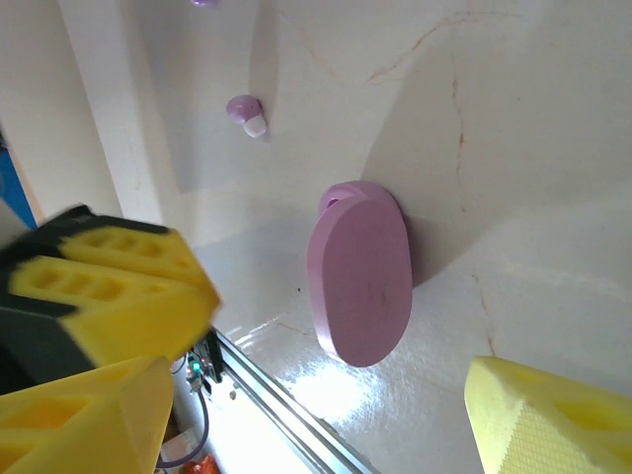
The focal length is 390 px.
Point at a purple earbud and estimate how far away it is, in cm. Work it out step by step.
Location: (244, 111)
Opposite edges: (233, 98), (265, 130)
Span in pixels = sqrt((265 - 233)**2 + (130 - 98)**2) = 45 px
Actual span ~ 2.4 cm
Depth = focal length * actual span / span in pixels = 390 * 2.4 / 45 = 20.8 cm
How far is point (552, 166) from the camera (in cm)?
10.5
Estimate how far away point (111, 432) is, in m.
0.068
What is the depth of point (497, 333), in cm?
13.5
